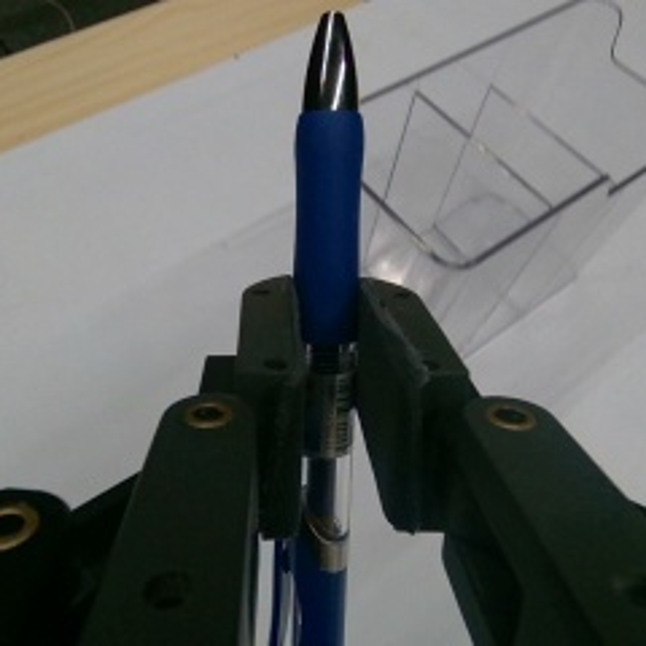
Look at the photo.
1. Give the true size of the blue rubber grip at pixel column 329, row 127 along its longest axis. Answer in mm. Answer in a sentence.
The overall length of the blue rubber grip at pixel column 329, row 127 works out to 37 millimeters.
